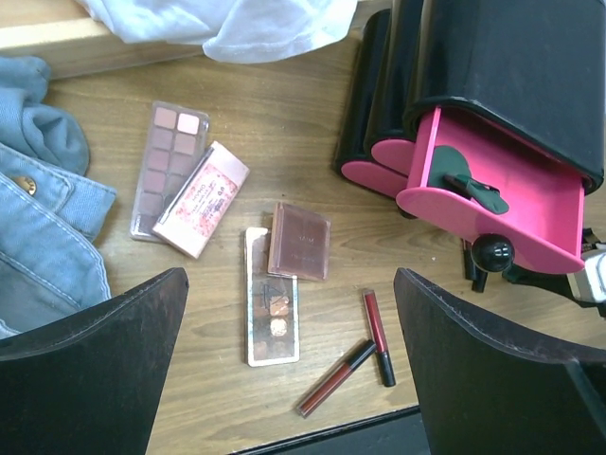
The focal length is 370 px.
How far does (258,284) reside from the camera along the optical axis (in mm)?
354

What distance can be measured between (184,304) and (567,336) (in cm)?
58.7

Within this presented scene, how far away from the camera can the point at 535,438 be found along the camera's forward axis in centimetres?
6.3

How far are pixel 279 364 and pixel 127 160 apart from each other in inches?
9.36

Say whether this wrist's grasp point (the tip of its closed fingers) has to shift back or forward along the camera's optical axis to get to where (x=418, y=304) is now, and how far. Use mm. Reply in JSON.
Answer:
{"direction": "back", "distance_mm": 28}

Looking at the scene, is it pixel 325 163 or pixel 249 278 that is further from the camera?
pixel 325 163

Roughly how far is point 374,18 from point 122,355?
45.4cm

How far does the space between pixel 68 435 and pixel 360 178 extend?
36.1cm

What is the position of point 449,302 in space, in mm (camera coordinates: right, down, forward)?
(41, 20, 104)

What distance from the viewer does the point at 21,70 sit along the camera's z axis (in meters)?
0.273

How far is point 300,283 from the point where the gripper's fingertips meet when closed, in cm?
23.5

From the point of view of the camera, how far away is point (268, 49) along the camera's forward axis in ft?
0.680

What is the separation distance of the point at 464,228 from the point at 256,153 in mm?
216

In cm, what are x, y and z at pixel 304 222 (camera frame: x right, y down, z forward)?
(-0.1, -1.0, 37.2)

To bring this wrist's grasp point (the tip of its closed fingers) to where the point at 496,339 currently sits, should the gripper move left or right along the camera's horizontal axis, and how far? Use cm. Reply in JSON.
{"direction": "right", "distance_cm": 4.7}

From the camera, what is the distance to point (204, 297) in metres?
0.342

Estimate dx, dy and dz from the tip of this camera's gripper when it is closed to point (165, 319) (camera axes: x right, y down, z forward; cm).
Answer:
(-4.2, 1.2, -2.1)

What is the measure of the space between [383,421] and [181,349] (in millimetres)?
229

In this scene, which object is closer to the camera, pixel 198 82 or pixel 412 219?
pixel 198 82

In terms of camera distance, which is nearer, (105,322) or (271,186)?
(105,322)

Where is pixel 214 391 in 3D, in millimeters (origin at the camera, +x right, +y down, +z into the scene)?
(-82, 143, 333)

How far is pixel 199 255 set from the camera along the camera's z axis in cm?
34.5

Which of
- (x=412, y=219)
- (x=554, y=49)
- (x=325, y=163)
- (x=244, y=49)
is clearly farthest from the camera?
(x=412, y=219)

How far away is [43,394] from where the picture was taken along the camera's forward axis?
0.070 metres

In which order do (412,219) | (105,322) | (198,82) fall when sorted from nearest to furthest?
1. (105,322)
2. (198,82)
3. (412,219)

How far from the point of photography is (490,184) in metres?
0.325

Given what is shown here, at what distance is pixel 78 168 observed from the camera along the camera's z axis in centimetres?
30.1
